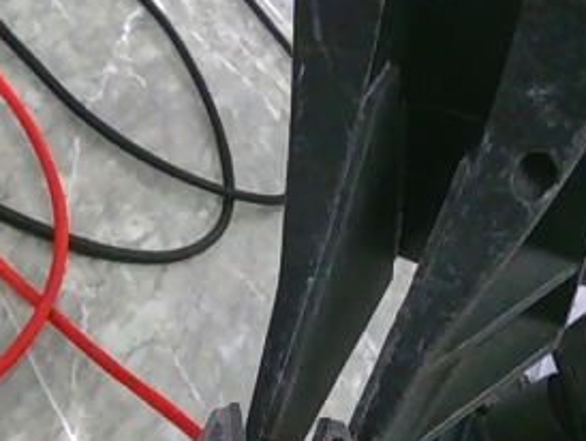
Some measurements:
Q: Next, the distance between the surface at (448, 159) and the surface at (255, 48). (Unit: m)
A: Approximately 0.490 m.
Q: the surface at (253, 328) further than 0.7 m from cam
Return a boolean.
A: False
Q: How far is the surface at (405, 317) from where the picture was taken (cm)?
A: Approximately 15.4 cm.
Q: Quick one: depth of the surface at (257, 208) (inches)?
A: Approximately 20.9 in.
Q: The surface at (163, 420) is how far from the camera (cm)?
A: Approximately 37.9 cm.
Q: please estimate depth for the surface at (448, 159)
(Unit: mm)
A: Approximately 177 mm.
